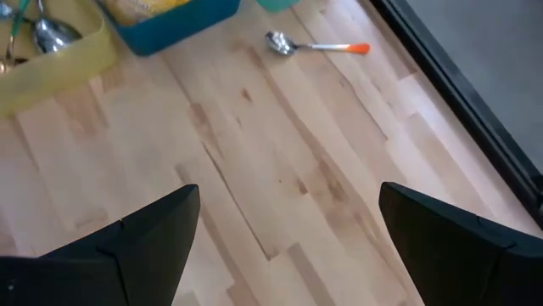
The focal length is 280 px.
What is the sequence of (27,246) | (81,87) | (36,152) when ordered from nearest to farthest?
(27,246)
(36,152)
(81,87)

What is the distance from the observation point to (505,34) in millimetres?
1482

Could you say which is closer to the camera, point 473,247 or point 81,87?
point 473,247

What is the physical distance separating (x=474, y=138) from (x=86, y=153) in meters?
0.54

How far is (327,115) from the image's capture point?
1.287ft

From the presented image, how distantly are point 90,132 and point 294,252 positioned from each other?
28.8 cm

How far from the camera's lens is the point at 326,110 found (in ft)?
1.29

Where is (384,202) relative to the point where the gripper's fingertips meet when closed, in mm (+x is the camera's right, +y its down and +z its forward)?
(37, 3, 4)

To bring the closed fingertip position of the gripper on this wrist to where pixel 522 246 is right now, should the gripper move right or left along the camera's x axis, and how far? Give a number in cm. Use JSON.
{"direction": "right", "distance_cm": 4.7}

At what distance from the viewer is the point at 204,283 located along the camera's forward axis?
30.7 centimetres

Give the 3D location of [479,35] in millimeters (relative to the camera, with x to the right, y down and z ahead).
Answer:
(1115, -612, 1452)

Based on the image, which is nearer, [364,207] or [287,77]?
[364,207]

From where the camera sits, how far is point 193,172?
0.34 meters

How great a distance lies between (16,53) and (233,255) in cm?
36.7

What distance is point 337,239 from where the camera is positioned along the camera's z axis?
34.5 centimetres

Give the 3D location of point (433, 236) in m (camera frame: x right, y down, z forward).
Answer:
(0.049, 0.026, 0.083)

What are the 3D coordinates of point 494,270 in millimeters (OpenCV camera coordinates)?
(52, 28, 63)

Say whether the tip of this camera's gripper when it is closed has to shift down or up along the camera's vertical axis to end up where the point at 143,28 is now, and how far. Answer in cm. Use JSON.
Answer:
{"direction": "up", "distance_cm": 16.2}

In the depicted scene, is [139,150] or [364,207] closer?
[139,150]

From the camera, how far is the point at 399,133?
1.320 feet

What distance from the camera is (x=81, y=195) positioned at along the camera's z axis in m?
0.31

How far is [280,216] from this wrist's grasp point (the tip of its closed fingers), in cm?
24.1

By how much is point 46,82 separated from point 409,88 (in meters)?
0.49

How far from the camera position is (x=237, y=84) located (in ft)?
1.26

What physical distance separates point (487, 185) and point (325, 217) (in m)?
0.26

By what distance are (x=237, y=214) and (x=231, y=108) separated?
0.14 m

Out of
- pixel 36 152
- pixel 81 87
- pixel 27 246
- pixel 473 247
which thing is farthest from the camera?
pixel 81 87
